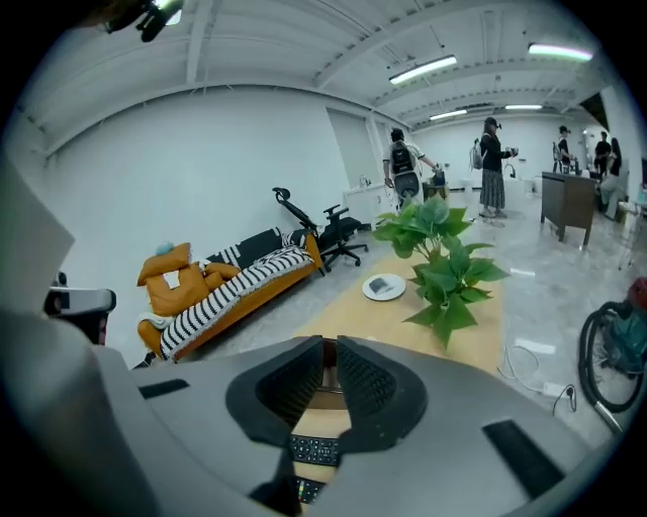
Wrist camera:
closest to lens, pixel (321,293) or pixel (330,335):
Pixel (330,335).
farther target (pixel (348,139), pixel (197,254)):
Pixel (348,139).
farther of pixel (370,139) and pixel (382,301):
Pixel (370,139).
pixel (370,139) to pixel (348,139) straight line:
0.97 meters.
